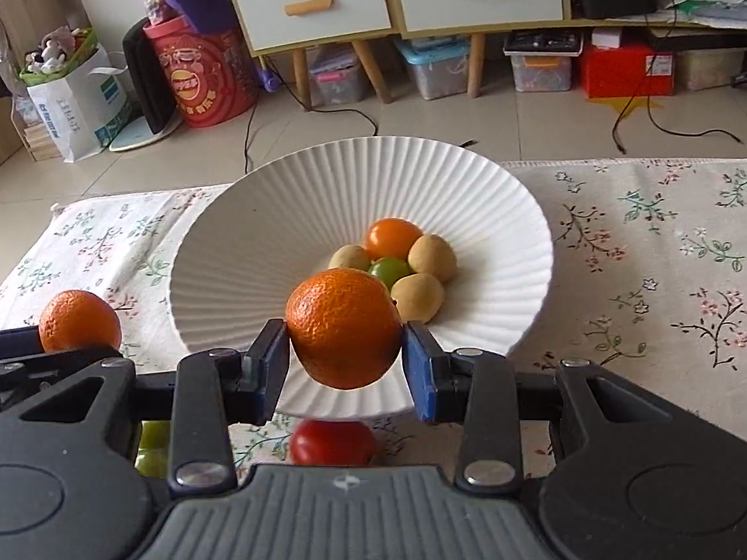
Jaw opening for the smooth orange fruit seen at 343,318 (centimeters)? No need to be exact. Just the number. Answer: 3
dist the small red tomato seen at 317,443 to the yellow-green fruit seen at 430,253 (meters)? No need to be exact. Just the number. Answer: 0.11
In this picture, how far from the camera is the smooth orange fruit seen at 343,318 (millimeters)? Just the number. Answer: 129
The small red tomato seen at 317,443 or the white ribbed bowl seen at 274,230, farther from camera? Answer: white ribbed bowl
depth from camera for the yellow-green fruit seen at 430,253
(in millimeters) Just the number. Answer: 251
